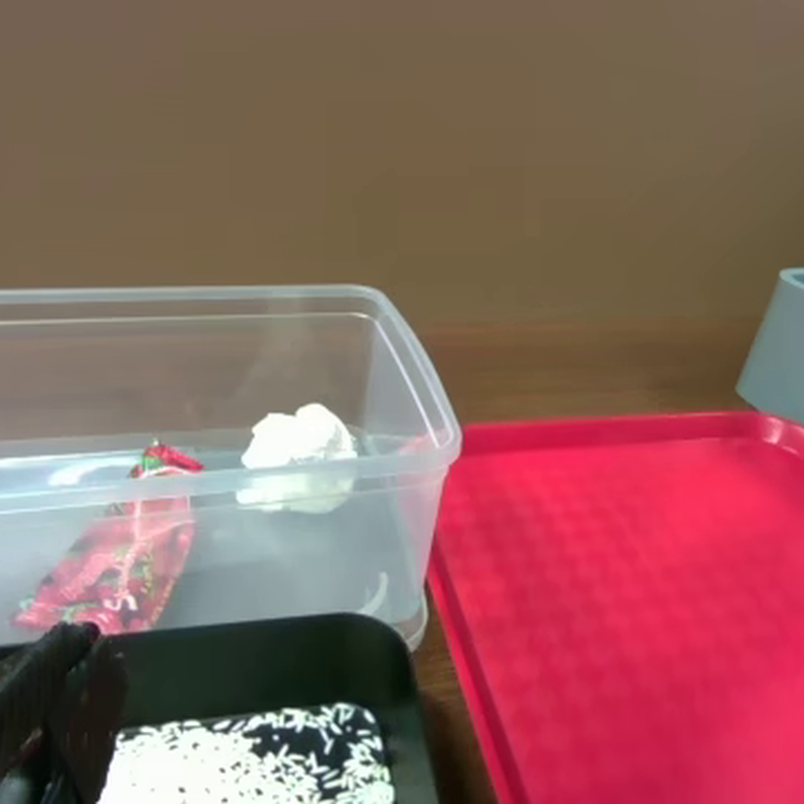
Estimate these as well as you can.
What is the projected distance from the fingertips to the red wrapper along the approach direction (inches)? Roughly is fine.
about 5 in
What's the sideways correction so the jaws line up with the red wrapper (inches)? Roughly is fine.
5 in to the left
